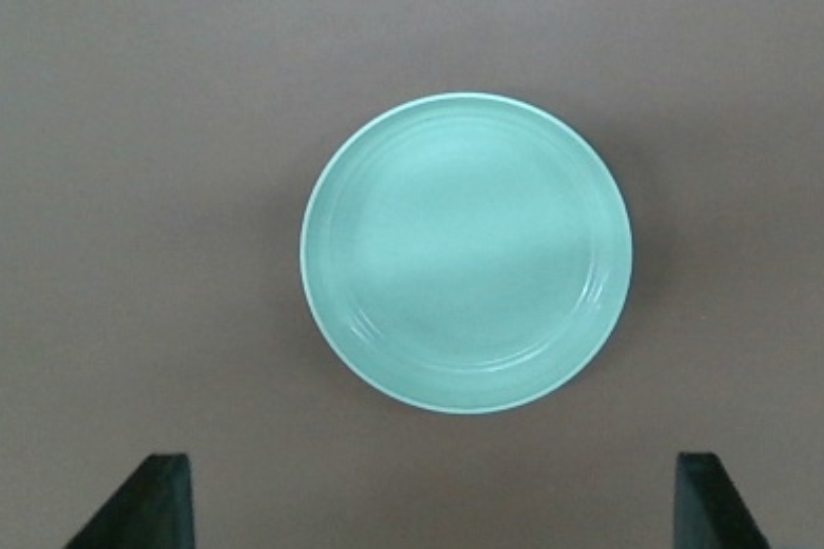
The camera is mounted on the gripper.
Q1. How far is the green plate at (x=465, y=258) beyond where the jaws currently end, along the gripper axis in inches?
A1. approximately 13.6 inches

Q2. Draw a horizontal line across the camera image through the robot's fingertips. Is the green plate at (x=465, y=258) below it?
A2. no

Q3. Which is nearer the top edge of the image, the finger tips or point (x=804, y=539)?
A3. the finger tips

